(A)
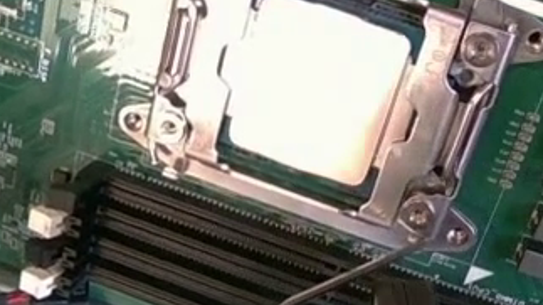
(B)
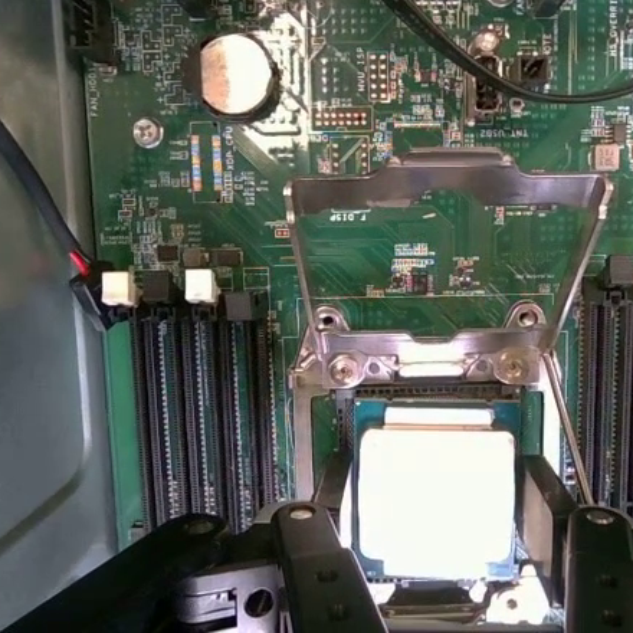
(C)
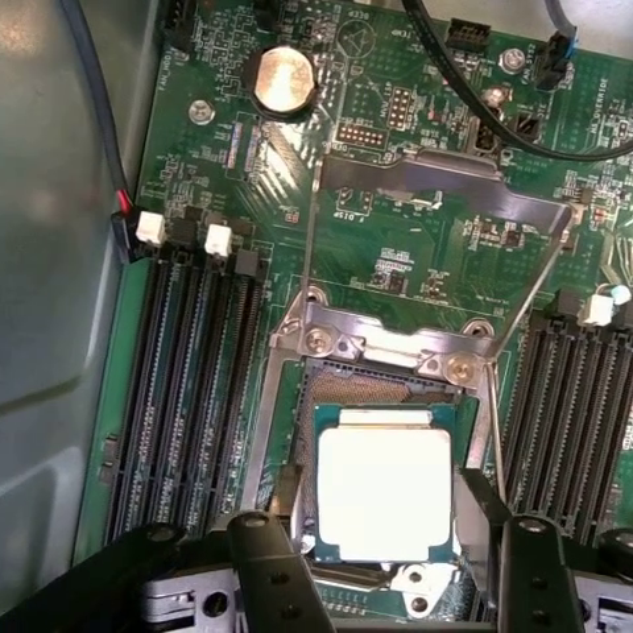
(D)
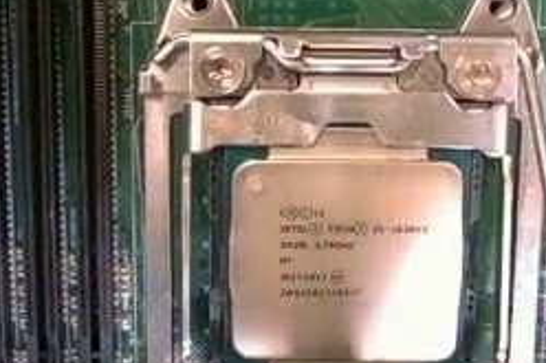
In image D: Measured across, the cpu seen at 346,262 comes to 1.7 inches.
